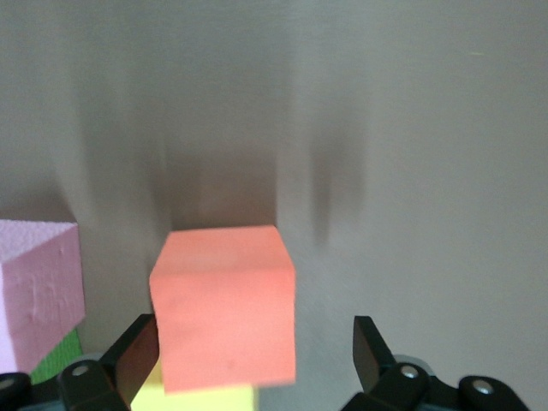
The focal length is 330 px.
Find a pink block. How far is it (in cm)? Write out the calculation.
Pixel: (38, 292)
Opposite edges: (42, 222), (42, 360)
Size in pixels = 360 - 222 = 138 px
Real size ~ 7.5 cm
Distance from the camera = focal length * real size / size in pixels = 330 * 7.5 / 138 = 17.9 cm
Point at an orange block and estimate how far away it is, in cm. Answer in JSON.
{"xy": [223, 306], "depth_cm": 14.0}
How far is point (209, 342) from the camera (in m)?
0.142
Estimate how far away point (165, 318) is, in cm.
13.8
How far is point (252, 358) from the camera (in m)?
0.146
